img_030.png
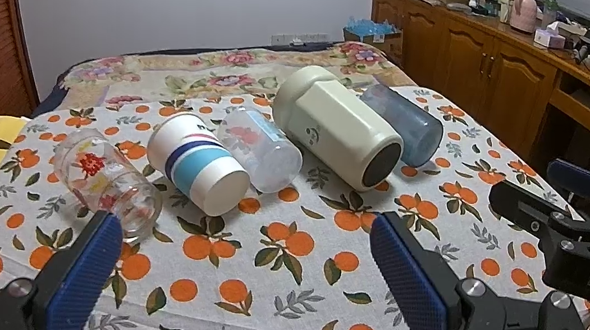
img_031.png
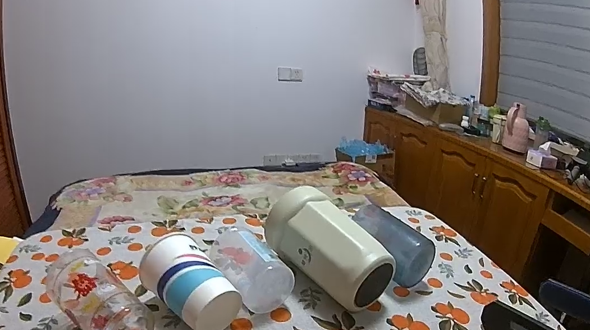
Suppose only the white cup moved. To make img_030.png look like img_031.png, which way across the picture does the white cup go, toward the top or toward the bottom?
toward the bottom
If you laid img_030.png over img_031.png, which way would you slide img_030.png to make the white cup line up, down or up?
down
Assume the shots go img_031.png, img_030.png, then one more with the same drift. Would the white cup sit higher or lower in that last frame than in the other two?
higher
